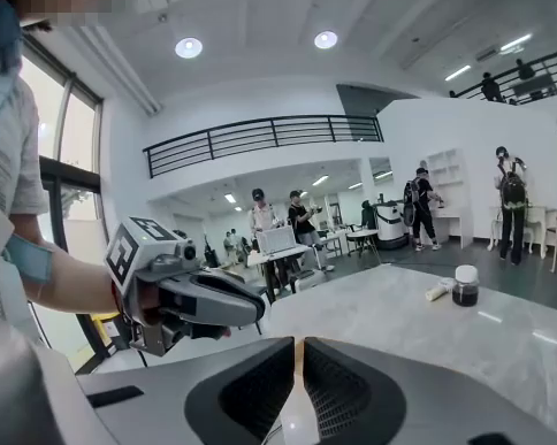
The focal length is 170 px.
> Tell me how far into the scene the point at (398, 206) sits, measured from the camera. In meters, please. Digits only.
3.567
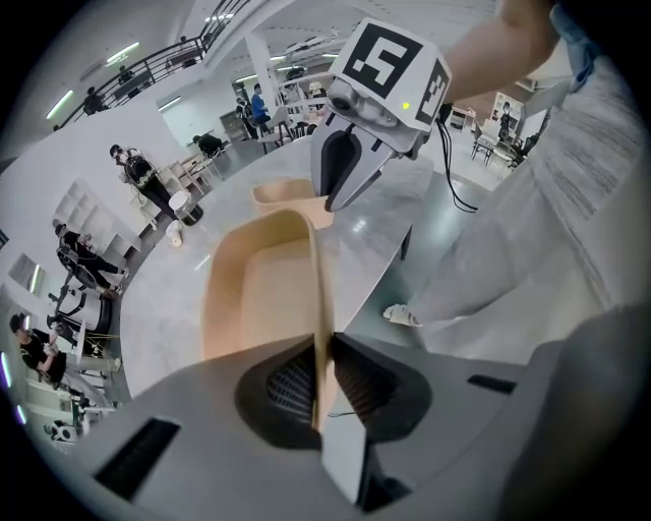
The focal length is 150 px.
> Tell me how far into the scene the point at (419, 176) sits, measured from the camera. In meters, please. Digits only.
0.362
